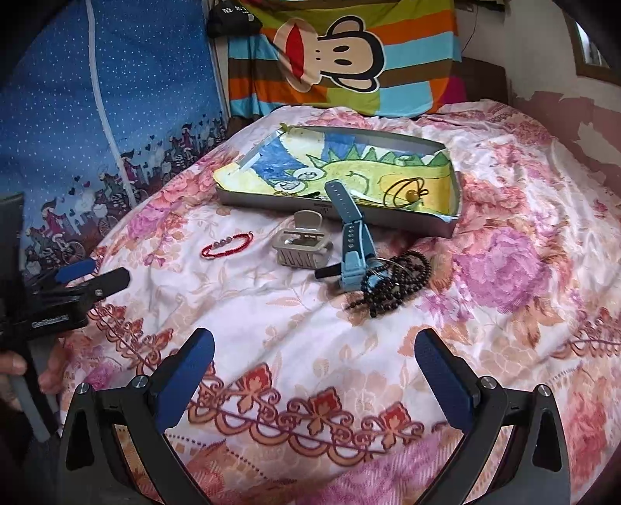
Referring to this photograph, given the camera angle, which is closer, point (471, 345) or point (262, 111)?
point (471, 345)

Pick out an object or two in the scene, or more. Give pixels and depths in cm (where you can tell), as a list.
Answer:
- blue watch (352,240): 22.3 cm
- hair tie (406,191)
- shallow grey tray (446,229): 24.2 cm
- dark bead string (400,281)
- red cord bracelet (226,245)

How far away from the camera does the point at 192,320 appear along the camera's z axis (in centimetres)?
18.3

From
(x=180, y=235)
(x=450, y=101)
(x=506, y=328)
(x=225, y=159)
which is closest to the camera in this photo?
(x=506, y=328)

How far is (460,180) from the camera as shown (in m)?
0.34

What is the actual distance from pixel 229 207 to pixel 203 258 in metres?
0.11

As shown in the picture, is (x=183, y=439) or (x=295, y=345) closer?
(x=183, y=439)

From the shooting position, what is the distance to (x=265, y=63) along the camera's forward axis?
3.535 ft

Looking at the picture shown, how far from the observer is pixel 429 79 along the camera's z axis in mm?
918

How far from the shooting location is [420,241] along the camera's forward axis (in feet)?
0.85

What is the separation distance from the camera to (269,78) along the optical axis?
1113 millimetres

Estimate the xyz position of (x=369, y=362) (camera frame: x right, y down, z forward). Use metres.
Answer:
(0.039, 0.068, 0.148)

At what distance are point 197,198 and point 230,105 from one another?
123.5 cm

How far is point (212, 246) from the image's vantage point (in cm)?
28.7

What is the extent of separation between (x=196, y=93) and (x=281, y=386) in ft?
4.41

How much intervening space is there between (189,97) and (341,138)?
976 millimetres

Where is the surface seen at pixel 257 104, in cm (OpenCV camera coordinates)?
(-32.7, -94.6, 117.8)

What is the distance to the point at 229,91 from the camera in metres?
1.18
